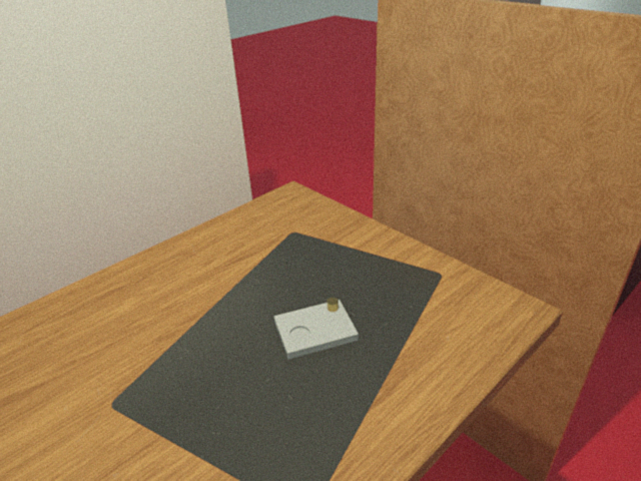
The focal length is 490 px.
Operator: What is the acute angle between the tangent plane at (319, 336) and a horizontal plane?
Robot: 0°
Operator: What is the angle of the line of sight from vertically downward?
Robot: 55°
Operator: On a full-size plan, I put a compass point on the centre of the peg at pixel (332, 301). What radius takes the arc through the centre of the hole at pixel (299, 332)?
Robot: 6 centimeters
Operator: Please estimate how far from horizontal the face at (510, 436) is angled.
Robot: 90°
